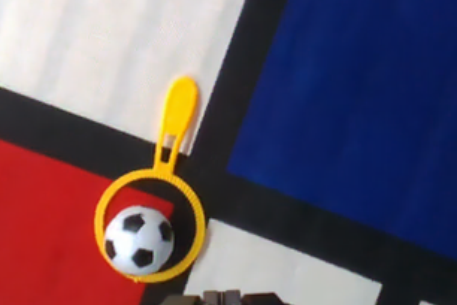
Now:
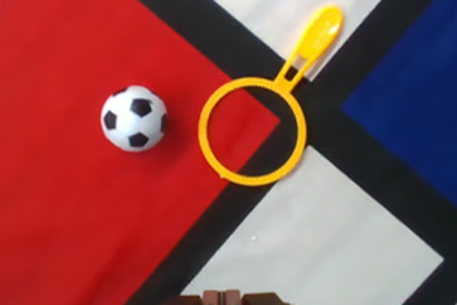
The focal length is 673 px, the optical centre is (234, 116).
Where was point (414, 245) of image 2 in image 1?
[349, 280]
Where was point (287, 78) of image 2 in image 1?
[164, 160]
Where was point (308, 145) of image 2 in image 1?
[209, 219]
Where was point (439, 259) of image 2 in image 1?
[378, 286]
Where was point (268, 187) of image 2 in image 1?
[186, 274]
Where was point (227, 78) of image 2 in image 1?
[108, 181]
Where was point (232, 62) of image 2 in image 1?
[106, 163]
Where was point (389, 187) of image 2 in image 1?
[301, 231]
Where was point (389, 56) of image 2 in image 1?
[253, 104]
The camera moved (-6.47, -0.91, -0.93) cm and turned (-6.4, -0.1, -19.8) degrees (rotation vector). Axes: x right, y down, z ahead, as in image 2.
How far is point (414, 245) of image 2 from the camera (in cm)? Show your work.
Same point in image 1: (349, 280)
Lens distortion: small
With the camera's turn undone = (349, 280) rotated by (6.4, 0.1, 19.8) degrees = (299, 232)
Parallax in x = 299 - 414 = -115 px
Pixels from centre = 299 - 234 = 65 px
Depth = (focal length * move right - pixels from centre * move ahead) / parallax = (673 * (-6.47) - 65 * (-0.93)) / (-115) = (-4354.31 - (-60.45)) / (-115) = -4293.86 / (-115) = 37.3 cm
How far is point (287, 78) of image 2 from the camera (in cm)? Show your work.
Same point in image 1: (164, 160)
Lens distortion: small
With the camera's turn undone = (164, 160) rotated by (6.4, 0.1, 19.8) degrees = (167, 60)
Parallax in x = 167 - 287 = -120 px
Pixels from centre = 167 - 234 = -67 px
Depth = (focal length * move right - pixels from centre * move ahead) / parallax = (673 * (-6.47) - (-67) * (-0.93)) / (-120) = (-4354.31 - 62.31) / (-120) = -4416.62 / (-120) = 36.8 cm
